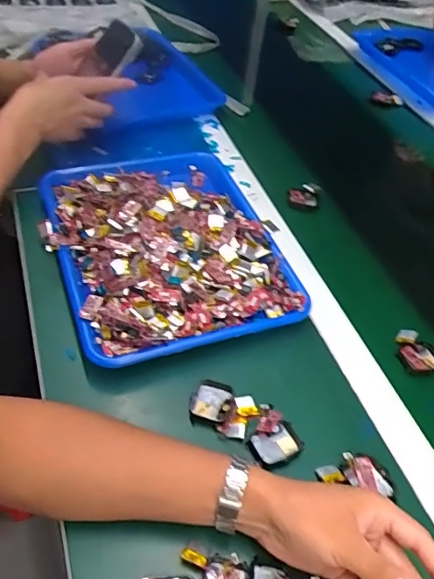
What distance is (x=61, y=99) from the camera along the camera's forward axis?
662 mm

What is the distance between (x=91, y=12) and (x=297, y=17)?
0.451m

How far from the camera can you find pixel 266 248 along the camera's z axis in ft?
1.996

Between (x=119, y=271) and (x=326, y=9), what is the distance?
100.9 centimetres

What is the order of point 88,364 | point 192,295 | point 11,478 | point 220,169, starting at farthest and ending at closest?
point 220,169 > point 192,295 > point 88,364 > point 11,478

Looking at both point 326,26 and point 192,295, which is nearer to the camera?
point 192,295

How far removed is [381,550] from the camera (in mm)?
370

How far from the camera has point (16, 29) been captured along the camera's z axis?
963 mm

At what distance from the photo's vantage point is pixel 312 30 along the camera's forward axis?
120.4cm

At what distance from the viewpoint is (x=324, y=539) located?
13.65 inches

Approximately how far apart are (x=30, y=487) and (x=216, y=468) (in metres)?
0.139

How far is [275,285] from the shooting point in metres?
0.570

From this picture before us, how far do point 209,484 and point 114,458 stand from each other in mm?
74

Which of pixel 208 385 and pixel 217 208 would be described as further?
pixel 217 208

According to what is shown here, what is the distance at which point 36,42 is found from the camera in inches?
36.64

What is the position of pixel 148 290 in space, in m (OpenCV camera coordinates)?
(-0.074, 0.001, 0.553)

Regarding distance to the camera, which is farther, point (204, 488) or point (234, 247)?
point (234, 247)

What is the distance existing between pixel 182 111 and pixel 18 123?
27.6 cm

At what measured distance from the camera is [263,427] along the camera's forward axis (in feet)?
1.537

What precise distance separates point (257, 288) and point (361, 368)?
0.462 ft

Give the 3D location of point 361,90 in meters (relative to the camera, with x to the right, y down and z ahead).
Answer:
(0.360, -0.493, 1.281)

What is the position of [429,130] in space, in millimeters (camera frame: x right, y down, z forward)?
(431, -323, 1043)

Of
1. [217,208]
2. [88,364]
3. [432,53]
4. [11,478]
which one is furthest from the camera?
[432,53]
